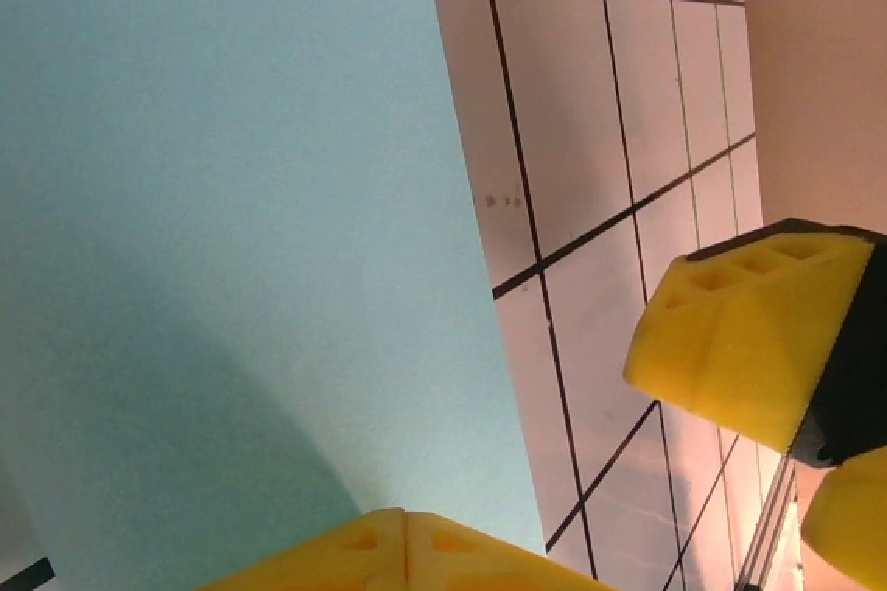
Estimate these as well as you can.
- Image-frame vertical shift to point the fingers at the paper at (x=207, y=207): up
- the paper at (x=207, y=207) forward offset from the jaw tips along the gripper's axis (centimeters): 5.1
- sideways alignment to the paper at (x=207, y=207) (centimeters; count right as positive): -3.8
